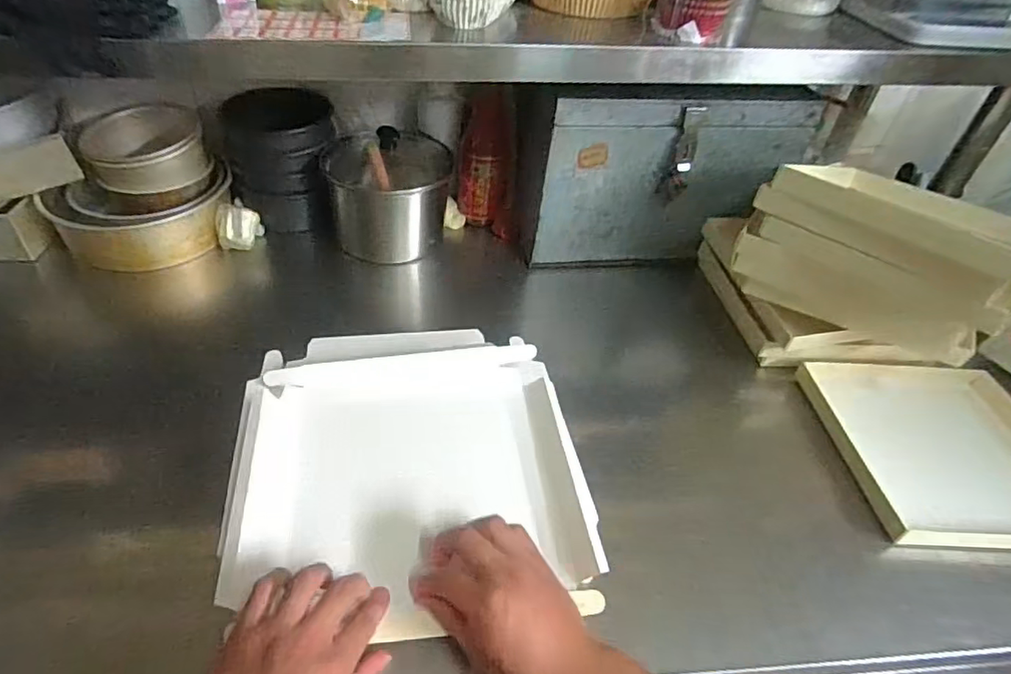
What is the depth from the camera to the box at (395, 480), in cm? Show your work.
Edge pixels: (217, 552), (605, 552)
Actual size parallel to the image plane ≈ 39.2 cm
Size in the image = 605 - 217 = 388 px
Focal length ≈ 570 px
Distance from the camera = focal length · actual size / size in the image = 570 · 39.2 / 388 = 57.6 cm
